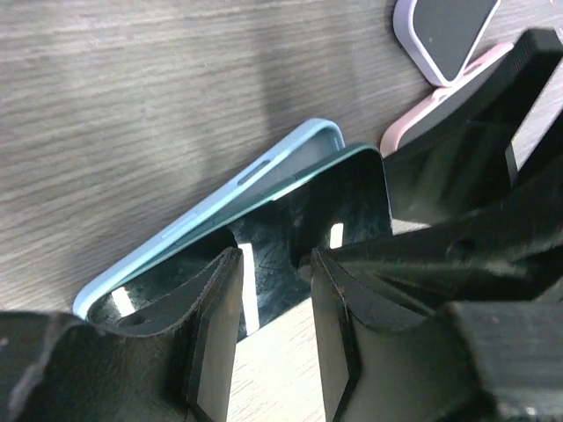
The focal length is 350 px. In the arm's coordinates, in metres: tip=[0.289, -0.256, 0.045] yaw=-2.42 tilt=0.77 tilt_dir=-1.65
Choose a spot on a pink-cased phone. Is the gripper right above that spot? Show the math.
Pink-cased phone: pixel (393, 140)
Going straight down, the gripper lands at: (257, 243)
Error right in the picture ≈ 0.105 m
Error up in the picture ≈ 0.037 m
Picture right, in the arm's axes = (cos(yaw), sin(yaw)) = (cos(-2.42), sin(-2.42)) = (-0.751, -0.661)
Picture up, in the arm's axes = (-sin(yaw), cos(yaw)) = (0.661, -0.751)
Move = error right * picture right + error up * picture up = 0.105 * (-0.751, -0.661) + 0.037 * (0.661, -0.751) = (-0.054, -0.097) m
Target = tip + move = (0.289, -0.256) + (-0.054, -0.097) = (0.235, -0.353) m
Distance to move = sqrt((-0.054)^2 + (-0.097)^2) = 0.111 m
Lined up (within 0.02 m)? 0.111 >= 0.02, so no
